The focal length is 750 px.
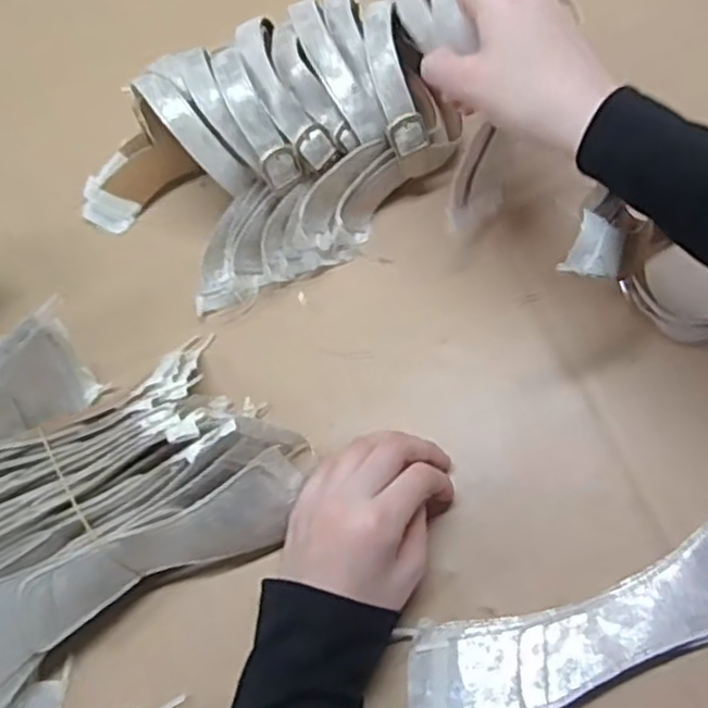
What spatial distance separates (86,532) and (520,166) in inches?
13.41

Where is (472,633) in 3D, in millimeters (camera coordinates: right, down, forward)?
(66, 152, 400)

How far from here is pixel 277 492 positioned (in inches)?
16.28

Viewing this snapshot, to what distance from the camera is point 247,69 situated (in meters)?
0.464

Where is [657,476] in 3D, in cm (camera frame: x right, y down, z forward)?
(17.8, 7.2, 42.1)

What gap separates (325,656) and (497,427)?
0.162 meters

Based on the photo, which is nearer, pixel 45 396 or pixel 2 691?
pixel 2 691

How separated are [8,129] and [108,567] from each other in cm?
36.6

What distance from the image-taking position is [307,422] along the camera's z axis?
464 millimetres

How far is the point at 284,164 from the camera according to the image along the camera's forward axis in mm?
475

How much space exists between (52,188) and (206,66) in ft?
0.554

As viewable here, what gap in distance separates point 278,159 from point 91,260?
157 mm

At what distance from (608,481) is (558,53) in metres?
0.235

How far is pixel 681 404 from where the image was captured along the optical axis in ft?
1.425

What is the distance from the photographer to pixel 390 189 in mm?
501

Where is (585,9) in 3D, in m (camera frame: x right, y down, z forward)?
(0.181, -0.267, 0.570)

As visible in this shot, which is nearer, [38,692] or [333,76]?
[38,692]

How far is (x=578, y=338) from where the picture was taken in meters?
0.460

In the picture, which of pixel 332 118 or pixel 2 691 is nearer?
pixel 2 691

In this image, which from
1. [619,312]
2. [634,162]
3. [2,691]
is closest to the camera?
[634,162]

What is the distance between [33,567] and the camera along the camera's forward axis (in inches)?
15.68

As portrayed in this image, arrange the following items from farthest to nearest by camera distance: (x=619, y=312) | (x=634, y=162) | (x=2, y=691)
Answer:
1. (x=619, y=312)
2. (x=2, y=691)
3. (x=634, y=162)

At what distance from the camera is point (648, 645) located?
0.371 m
